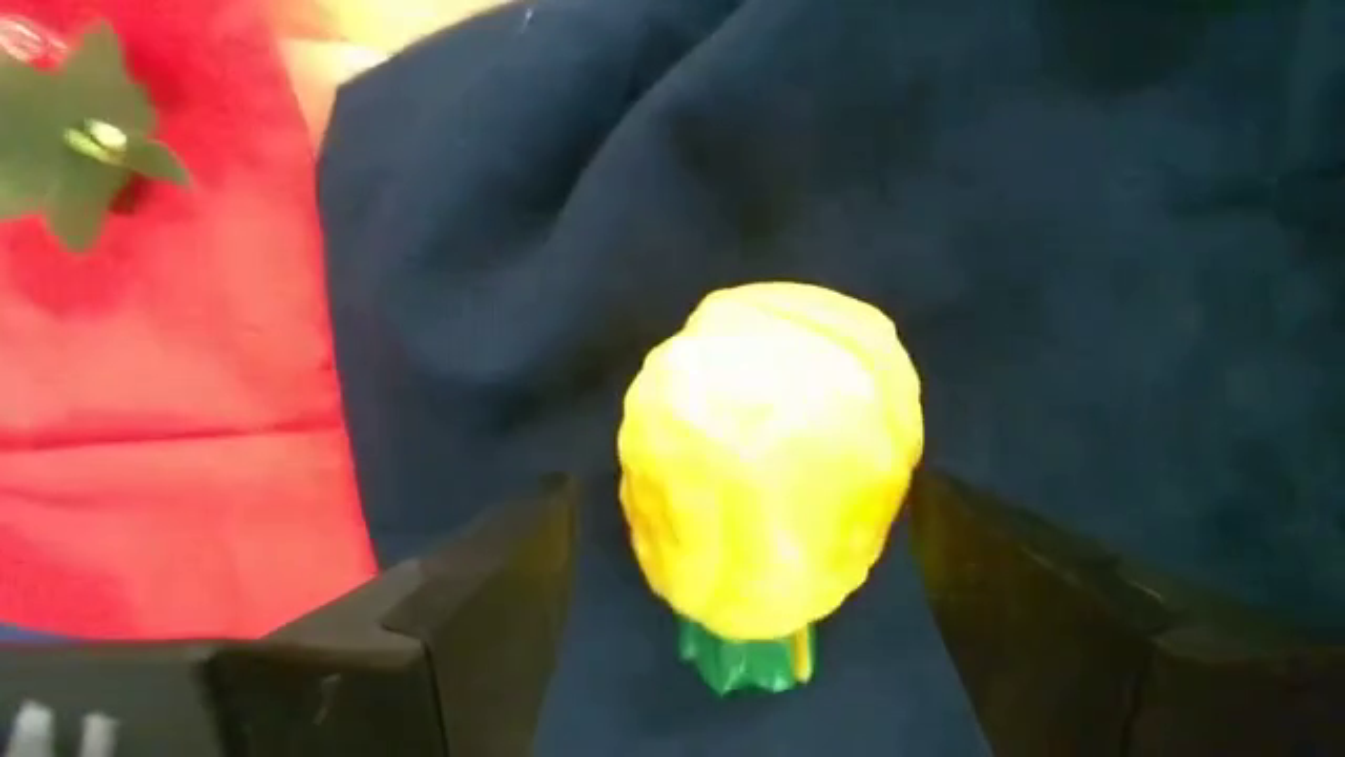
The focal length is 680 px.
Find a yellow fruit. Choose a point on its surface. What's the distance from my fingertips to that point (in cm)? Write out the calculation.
Where the fingertips would meet: at (752, 497), depth ≈ 10.9 cm
Yellow fruit: at (768, 455), depth ≈ 9.8 cm
Forward = object depth - fingertip depth = 9.8 - 10.9 = -1.1 cm
Right of the fingertips ≈ 0.1 cm
Down from the fingertips ≈ -0.8 cm
Straight-line distance = √(forward² + right² + down²) = √((-1.1)² + 0.1² + (-0.8)²) = 1.4 cm
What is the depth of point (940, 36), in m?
0.12
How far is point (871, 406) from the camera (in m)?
0.10
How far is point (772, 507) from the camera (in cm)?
9.9
